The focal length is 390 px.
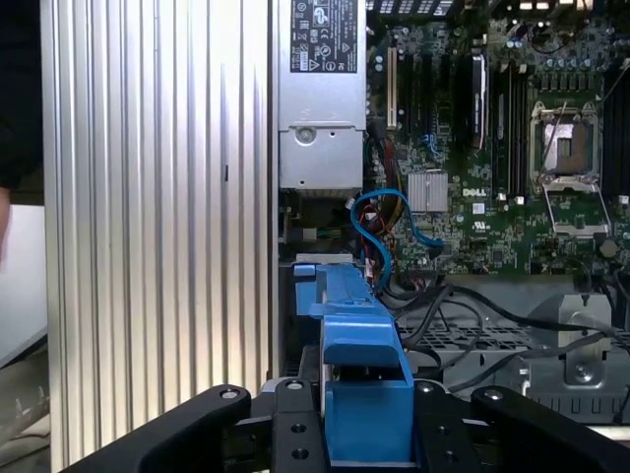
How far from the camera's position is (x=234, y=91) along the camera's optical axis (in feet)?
1.480

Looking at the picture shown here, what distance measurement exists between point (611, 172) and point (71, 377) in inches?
26.30

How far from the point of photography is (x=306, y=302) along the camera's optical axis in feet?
0.996

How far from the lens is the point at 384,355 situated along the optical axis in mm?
110

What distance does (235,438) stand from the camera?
0.352 feet

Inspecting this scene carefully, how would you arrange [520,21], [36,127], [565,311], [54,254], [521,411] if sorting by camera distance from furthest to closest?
[36,127], [54,254], [520,21], [565,311], [521,411]

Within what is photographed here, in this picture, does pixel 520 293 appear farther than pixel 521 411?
Yes

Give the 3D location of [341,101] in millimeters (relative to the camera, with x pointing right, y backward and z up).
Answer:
(20, -289, 104)

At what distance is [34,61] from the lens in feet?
1.675

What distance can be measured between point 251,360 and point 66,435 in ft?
0.784

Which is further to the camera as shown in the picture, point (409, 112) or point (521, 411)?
point (409, 112)

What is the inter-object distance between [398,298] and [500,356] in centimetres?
11.9

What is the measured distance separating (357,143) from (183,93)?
262 mm

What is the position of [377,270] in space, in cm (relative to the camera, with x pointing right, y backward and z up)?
(6.2, -38.5, -2.8)

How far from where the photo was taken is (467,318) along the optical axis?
45.5 cm

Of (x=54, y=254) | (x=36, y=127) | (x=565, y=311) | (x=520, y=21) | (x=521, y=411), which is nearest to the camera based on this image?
(x=521, y=411)

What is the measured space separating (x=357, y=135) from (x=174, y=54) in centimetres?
28.7

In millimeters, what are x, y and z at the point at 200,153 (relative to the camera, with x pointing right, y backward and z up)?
(-132, -452, 103)

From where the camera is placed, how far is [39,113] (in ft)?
1.716

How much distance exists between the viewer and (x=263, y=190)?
17.73 inches

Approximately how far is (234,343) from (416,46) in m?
0.394

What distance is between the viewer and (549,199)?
439 mm
